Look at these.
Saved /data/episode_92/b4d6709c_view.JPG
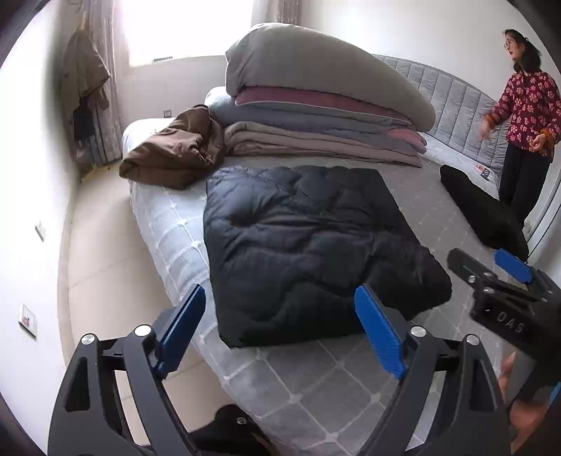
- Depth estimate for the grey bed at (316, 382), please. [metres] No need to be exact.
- 0.20 m.
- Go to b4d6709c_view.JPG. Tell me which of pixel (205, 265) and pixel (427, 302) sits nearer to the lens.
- Pixel (427, 302).
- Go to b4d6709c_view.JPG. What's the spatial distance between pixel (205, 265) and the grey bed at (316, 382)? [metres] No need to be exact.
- 0.24 m.
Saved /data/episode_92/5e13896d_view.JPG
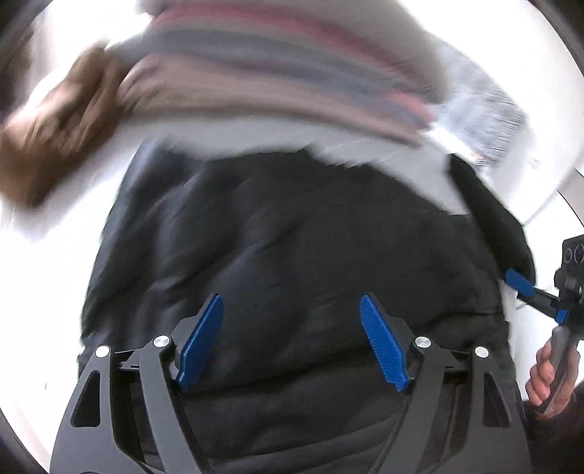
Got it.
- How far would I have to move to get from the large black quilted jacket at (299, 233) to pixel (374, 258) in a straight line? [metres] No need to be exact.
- 0.09 m.
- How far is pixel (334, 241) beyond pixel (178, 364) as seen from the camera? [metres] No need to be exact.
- 0.18 m.
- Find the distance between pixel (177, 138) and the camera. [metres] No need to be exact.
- 0.28 m.
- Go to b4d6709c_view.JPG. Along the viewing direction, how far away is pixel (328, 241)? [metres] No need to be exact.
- 0.23 m.
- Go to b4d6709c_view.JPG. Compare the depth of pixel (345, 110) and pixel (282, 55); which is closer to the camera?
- Pixel (282, 55).
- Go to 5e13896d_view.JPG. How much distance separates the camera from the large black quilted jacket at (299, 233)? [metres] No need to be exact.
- 0.23 m.
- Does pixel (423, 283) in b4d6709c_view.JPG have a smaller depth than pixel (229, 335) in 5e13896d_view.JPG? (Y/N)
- N.
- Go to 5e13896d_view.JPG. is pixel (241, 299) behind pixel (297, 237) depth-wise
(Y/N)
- N.
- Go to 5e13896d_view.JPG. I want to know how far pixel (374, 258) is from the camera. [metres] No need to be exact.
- 0.25 m.
